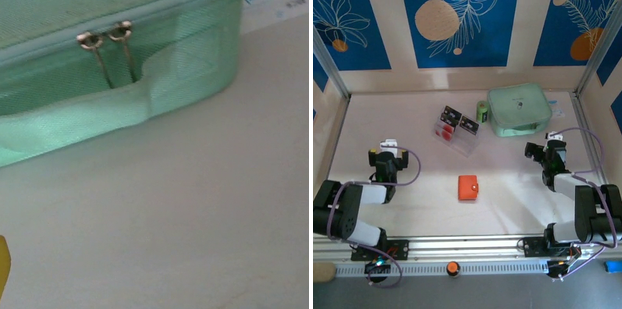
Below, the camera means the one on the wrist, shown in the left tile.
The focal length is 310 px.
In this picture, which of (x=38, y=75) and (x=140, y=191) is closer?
(x=38, y=75)

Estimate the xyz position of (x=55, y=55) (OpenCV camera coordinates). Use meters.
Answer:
(-0.051, -0.050, 0.155)

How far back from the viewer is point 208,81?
207 mm

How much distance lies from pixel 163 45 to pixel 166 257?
11.7cm

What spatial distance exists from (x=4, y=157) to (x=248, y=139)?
163mm

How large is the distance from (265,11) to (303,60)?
0.068m

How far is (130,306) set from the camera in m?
0.157

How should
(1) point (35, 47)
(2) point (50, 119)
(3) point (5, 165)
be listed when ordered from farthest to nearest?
(3) point (5, 165)
(2) point (50, 119)
(1) point (35, 47)

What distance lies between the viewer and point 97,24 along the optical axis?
0.486 feet

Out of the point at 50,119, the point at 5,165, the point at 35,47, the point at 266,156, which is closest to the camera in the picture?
the point at 35,47

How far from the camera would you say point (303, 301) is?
14.7cm

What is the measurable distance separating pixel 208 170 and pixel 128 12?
0.103 metres

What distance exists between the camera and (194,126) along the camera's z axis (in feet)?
0.695

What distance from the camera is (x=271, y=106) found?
0.694 ft

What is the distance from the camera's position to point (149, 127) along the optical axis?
216mm

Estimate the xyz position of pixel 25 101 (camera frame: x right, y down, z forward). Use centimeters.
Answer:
(-7.2, -3.0, 17.1)

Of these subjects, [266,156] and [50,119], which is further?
[266,156]

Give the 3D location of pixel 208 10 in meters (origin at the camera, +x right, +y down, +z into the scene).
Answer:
(0.030, -0.079, 0.164)

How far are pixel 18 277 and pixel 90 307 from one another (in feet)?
0.152

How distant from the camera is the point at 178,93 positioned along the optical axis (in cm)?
20.4

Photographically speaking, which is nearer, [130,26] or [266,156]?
[130,26]

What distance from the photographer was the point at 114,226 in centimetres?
18.2

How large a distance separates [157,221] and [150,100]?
0.071 meters
